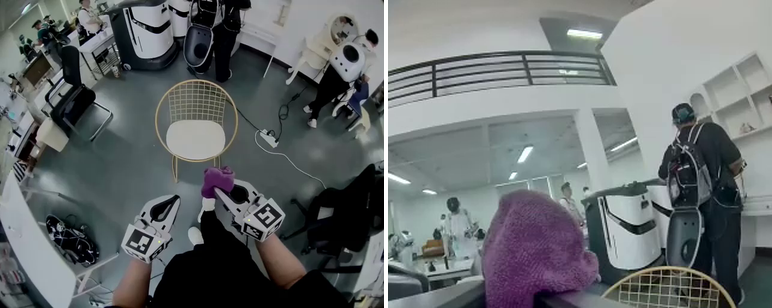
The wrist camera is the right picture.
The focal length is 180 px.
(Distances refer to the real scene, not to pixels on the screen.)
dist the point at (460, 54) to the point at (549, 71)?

1.61 m.

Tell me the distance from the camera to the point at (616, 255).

1.80 m.

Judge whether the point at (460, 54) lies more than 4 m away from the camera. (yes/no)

No.

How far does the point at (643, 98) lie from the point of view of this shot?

3.10 m.

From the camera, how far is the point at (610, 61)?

3.64 m.

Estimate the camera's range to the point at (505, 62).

2.95 m.

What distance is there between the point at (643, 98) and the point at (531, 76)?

1.85 m.

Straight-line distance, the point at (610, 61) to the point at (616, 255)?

3.33 m.

